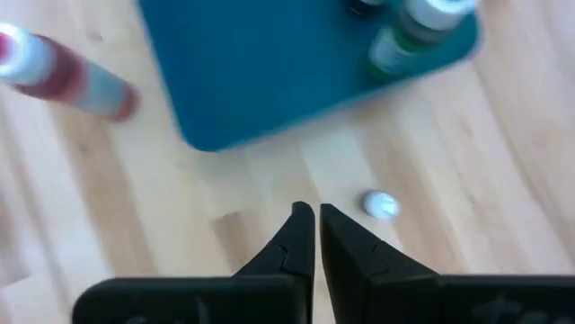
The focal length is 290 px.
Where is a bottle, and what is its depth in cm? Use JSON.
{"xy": [45, 70], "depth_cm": 15.3}
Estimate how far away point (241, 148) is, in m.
0.239
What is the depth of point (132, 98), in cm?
23.3
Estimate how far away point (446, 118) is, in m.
0.236
